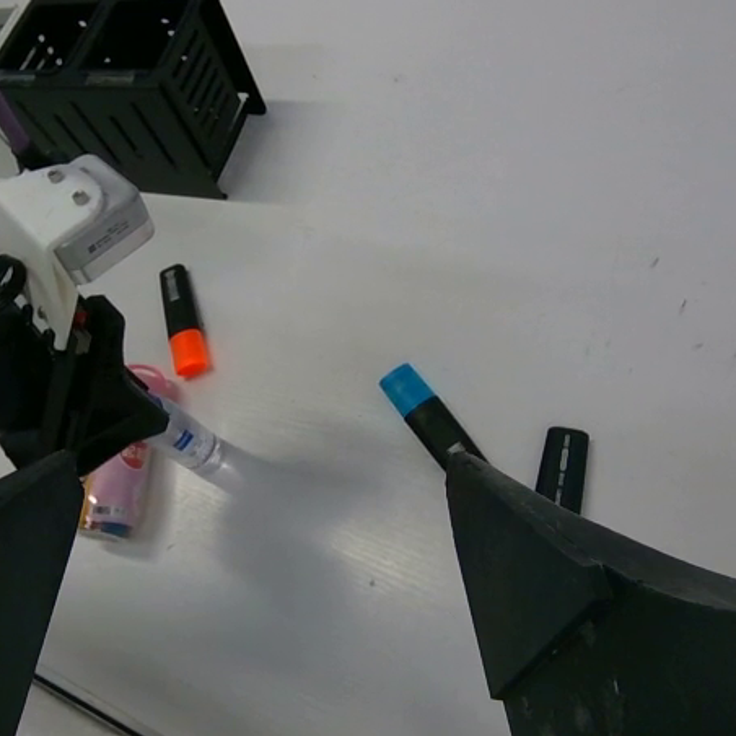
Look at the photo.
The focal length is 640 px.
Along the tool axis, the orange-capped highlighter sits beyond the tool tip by 27.1 cm.
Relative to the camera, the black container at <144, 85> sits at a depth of 46.4 cm.
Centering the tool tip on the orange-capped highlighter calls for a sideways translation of 7.4 cm left.
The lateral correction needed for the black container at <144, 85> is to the left.
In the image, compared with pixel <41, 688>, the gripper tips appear higher.
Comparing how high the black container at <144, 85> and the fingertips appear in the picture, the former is higher.
